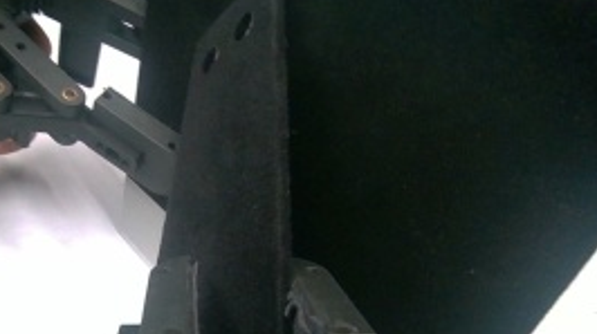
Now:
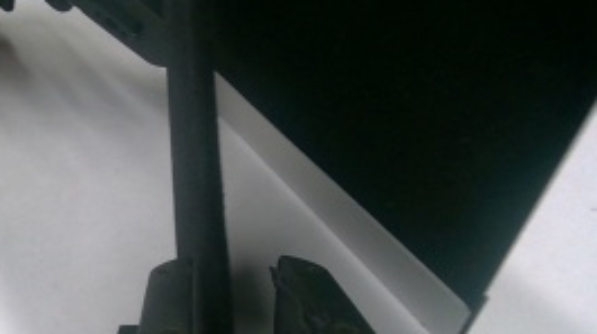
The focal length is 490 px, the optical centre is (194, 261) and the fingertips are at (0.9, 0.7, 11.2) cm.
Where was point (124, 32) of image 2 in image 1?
[125, 161]
